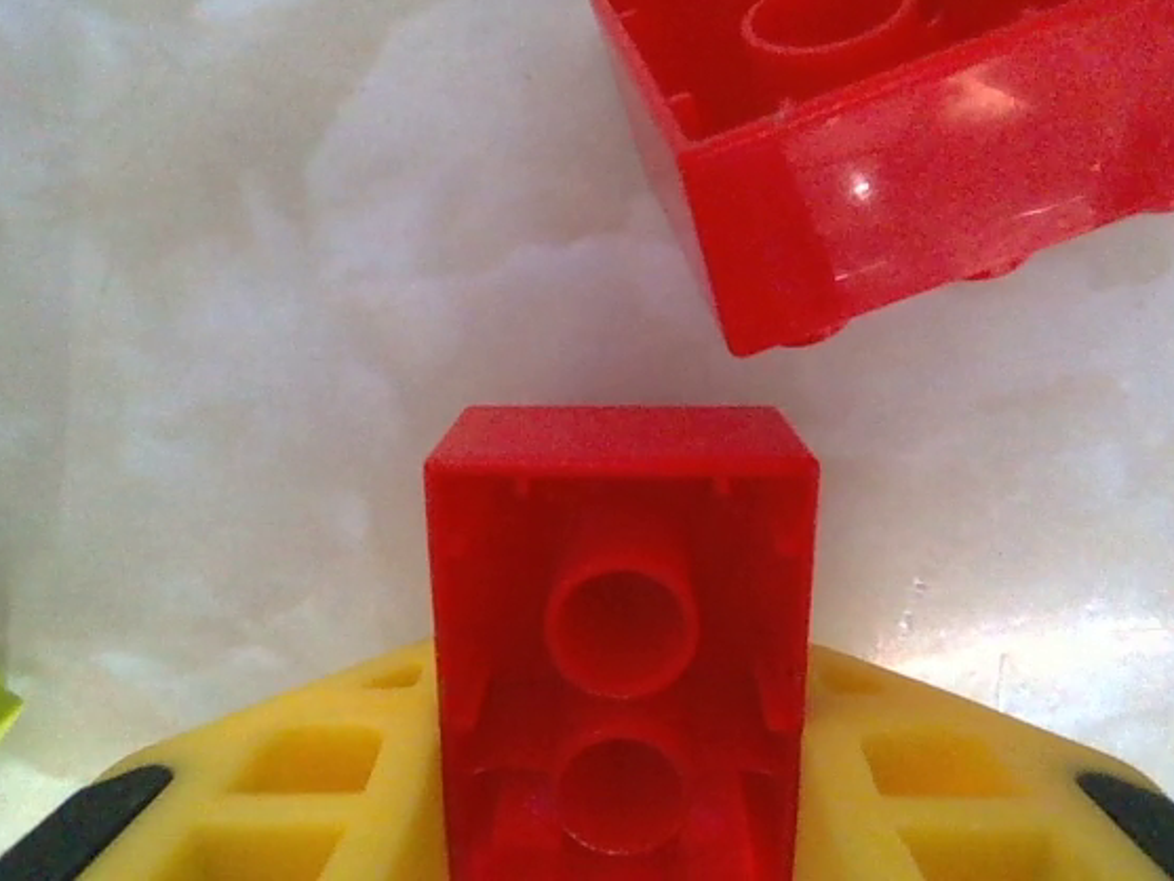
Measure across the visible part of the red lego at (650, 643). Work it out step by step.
Actual span ≈ 3.1 cm
Edges: (437, 643), (806, 643)
Apparent span = 806 - 437 = 369 px
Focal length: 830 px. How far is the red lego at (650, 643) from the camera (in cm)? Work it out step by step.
Depth = focal length * actual span / apparent span = 830 * 3.1 / 369 = 7.0 cm
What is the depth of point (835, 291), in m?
0.061
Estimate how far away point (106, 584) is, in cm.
9.5
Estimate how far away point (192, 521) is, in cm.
9.3
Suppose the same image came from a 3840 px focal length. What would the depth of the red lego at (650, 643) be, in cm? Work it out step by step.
Depth = focal length * actual span / apparent span = 3840 * 3.1 / 369 = 32.3 cm
